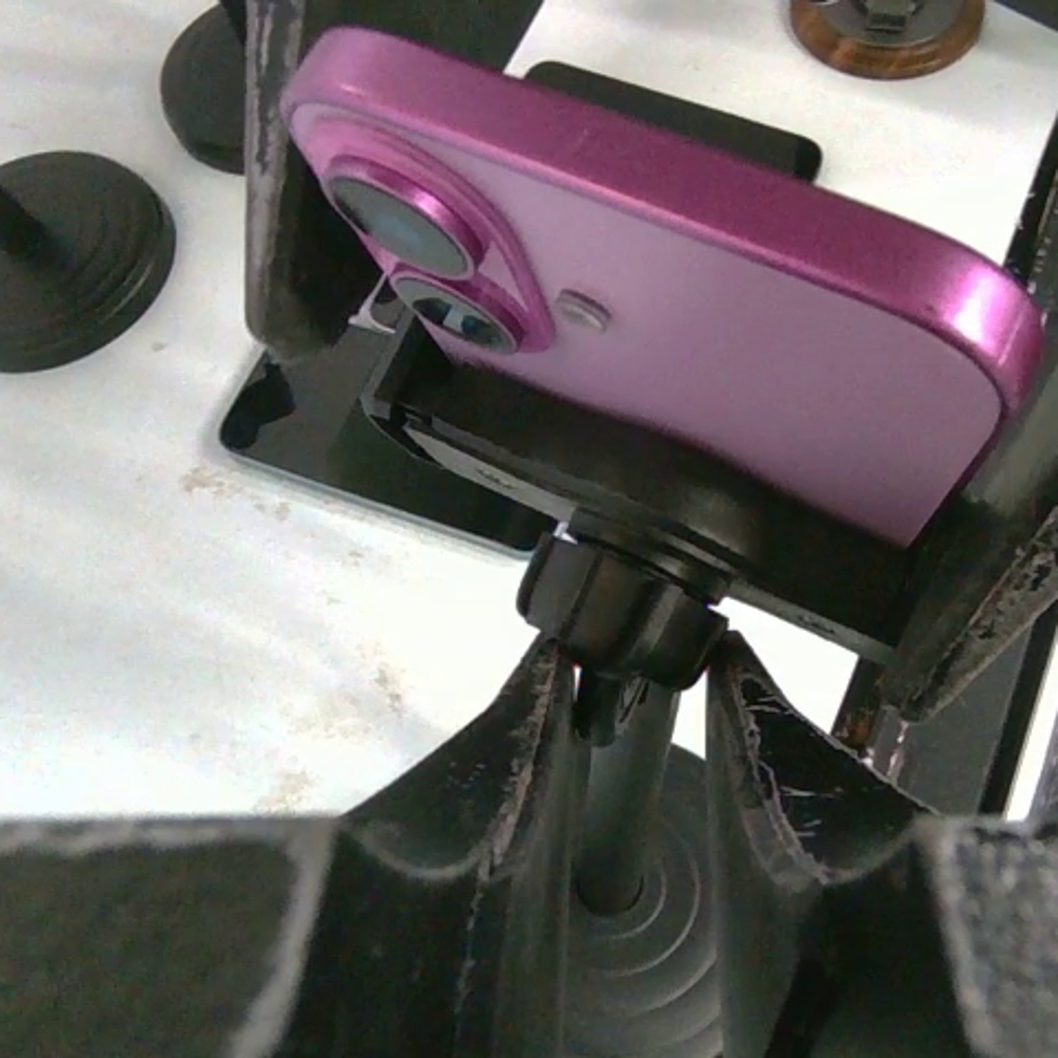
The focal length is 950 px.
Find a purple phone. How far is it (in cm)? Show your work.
Pixel: (708, 298)
Opposite edges: (292, 129), (1001, 423)
Apparent span = sqrt((1001 - 292)**2 + (423 - 129)**2) = 768 px
Physical span ~ 6.6 cm
Depth = focal length * physical span / apparent span = 950 * 6.6 / 768 = 8.2 cm
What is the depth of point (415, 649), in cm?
34.8
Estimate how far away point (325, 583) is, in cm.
36.0
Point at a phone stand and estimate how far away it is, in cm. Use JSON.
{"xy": [38, 265], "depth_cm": 40.8}
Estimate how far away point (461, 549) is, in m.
0.362
